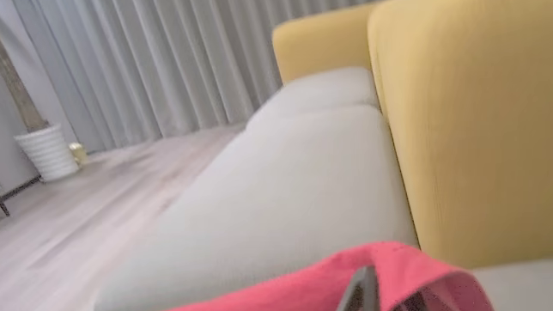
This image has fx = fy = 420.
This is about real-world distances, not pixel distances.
Query: Checking: how far is pixel (101, 195) from pixel (515, 96)?
Result: Close to 8.8 feet.
Query: In this picture, how far from the camera is pixel (121, 52)?
Result: That's 13.2 feet.
Query: What distance is pixel (541, 64) from the camera at?
Result: Around 1.5 feet.
Query: Pixel (192, 149) — depth?
Result: Somewhere near 11.2 feet.
Query: How far back from pixel (175, 296) is pixel (101, 195) along the optical axis?
Result: 6.9 feet more distance.
Query: What's the depth of pixel (74, 222) in this frame?
Result: Roughly 7.9 feet.
Query: I want to know how far pixel (541, 64) is from pixel (175, 296).
Result: They're about 2.0 feet apart.
Query: what depth is pixel (515, 96) at
Result: Roughly 1.5 feet from the viewpoint.
